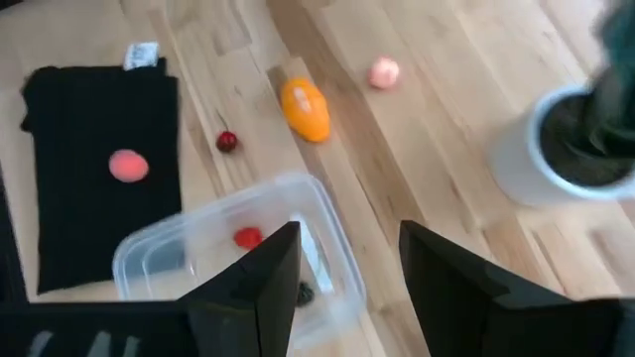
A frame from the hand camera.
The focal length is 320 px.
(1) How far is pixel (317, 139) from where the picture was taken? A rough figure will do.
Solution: 34 cm
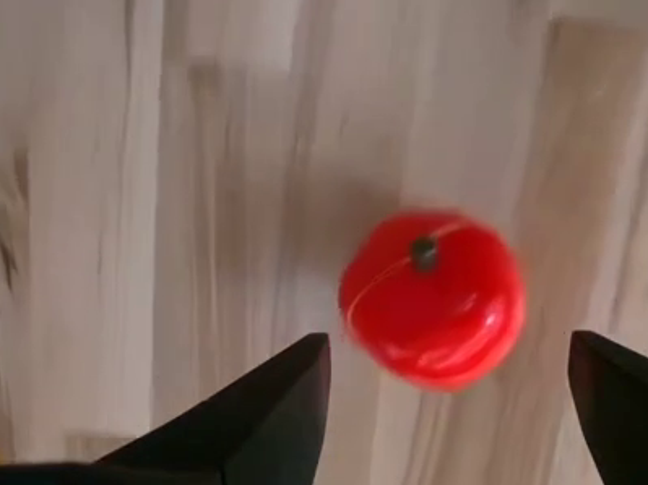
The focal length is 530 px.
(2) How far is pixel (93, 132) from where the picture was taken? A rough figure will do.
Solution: 20 cm
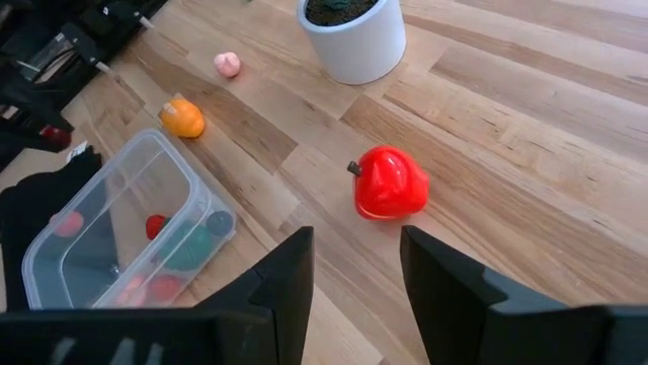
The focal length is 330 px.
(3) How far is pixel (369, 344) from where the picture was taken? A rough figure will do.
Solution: 25 cm
